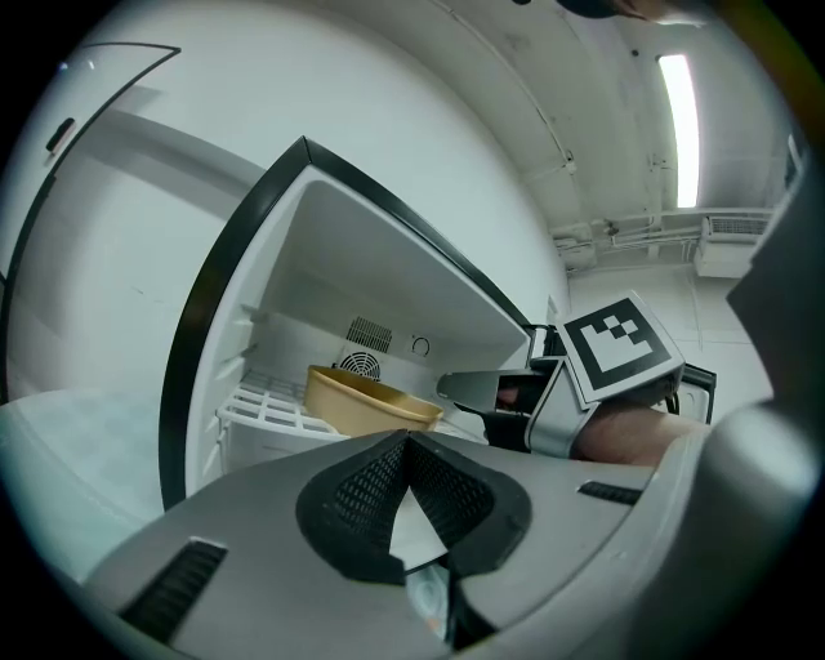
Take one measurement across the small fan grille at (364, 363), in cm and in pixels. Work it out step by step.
Actual span ≈ 6.9 cm
Endpoints: (345, 357), (379, 369)
Apparent span = √((379 − 345)² + (369 − 357)²) = 36 px
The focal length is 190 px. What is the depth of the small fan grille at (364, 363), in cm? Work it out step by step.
Depth = focal length × actual span / apparent span = 190 × 6.9 / 36 = 36.4 cm
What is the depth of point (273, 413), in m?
0.156
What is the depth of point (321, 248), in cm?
19.6
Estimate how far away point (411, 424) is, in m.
0.170
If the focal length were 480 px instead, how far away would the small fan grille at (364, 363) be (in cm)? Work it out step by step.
Depth = focal length × actual span / apparent span = 480 × 6.9 / 36 = 92.0 cm
